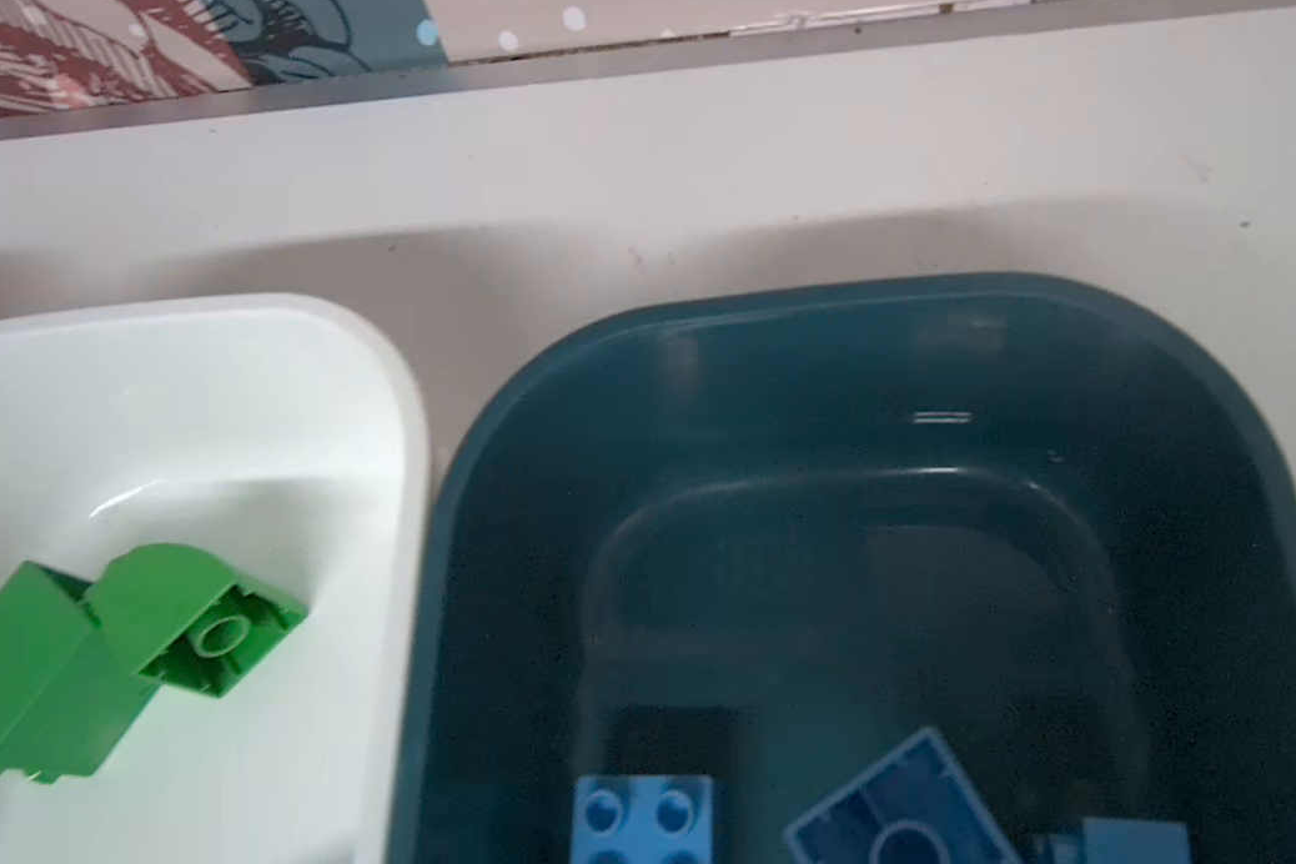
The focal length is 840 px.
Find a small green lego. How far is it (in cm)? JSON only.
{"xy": [191, 622], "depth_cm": 20.7}
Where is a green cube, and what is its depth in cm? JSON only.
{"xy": [33, 694], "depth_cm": 20.4}
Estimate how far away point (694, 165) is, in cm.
28.0
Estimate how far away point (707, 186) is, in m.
0.276
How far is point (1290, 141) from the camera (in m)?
0.252
